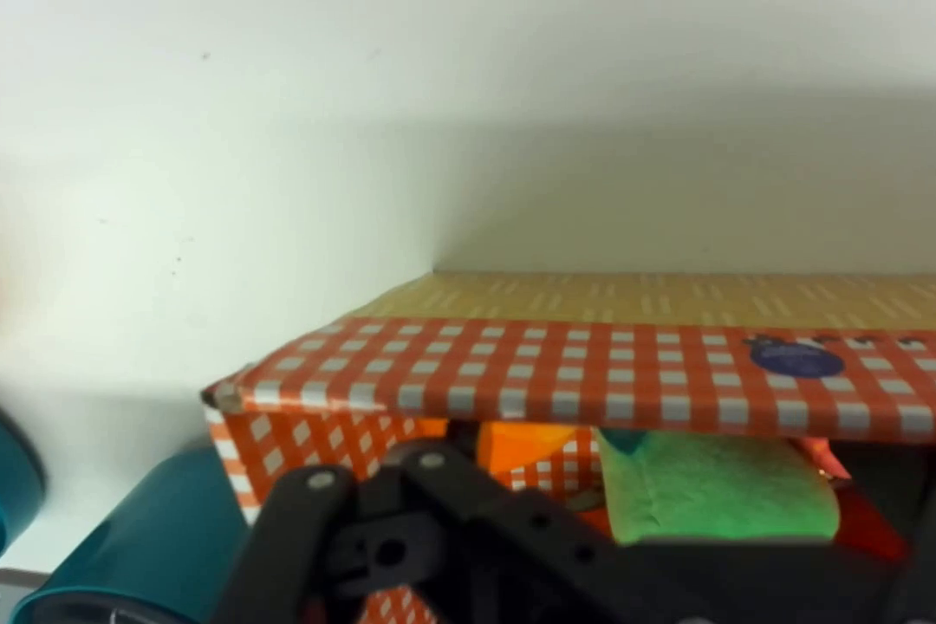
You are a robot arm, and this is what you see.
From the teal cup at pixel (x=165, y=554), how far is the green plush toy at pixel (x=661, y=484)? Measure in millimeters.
179
